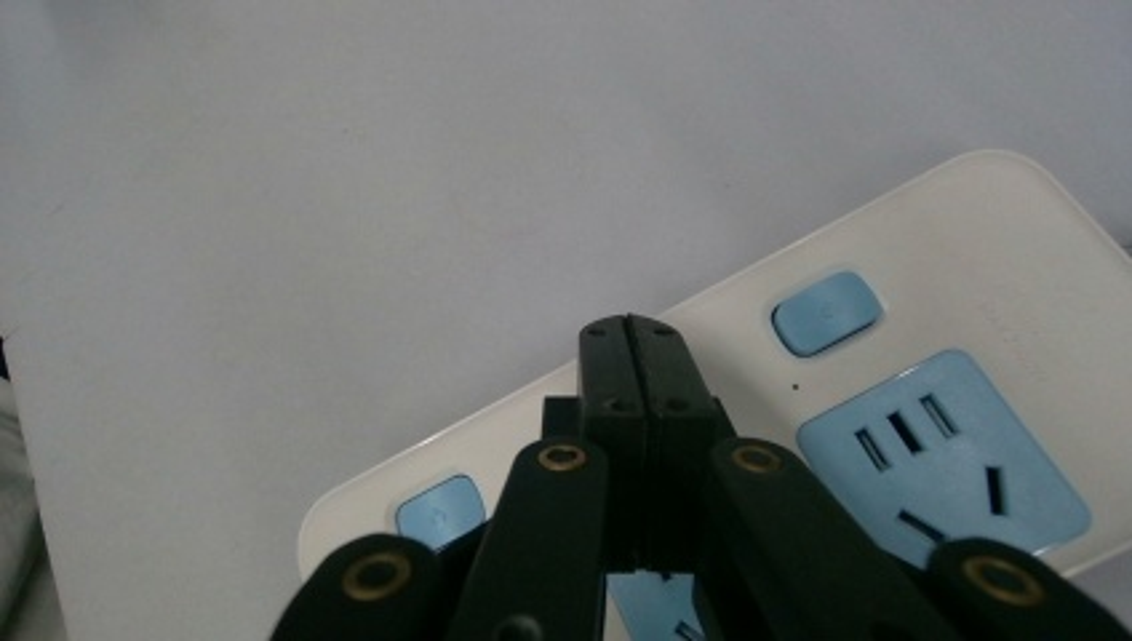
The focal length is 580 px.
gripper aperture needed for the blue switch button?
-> 1.2 cm
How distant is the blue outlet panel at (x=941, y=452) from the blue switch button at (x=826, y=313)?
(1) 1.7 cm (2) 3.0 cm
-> 2
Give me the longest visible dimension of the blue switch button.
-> 1.9 cm
